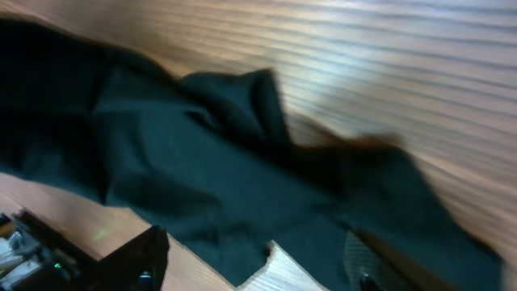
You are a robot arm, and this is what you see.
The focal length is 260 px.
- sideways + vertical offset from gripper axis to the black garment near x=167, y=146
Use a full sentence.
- To center the black garment near x=167, y=146 on the tool axis, the gripper moves 8.2 cm to the left and 3.1 cm down.
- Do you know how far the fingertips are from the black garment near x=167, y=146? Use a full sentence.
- The black garment is located 17.0 cm from the end effector's fingertips.
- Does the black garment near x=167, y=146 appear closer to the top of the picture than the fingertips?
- Yes.
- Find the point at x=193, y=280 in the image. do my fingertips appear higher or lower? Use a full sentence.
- In the image, the fingertips appear higher than the point at x=193, y=280.
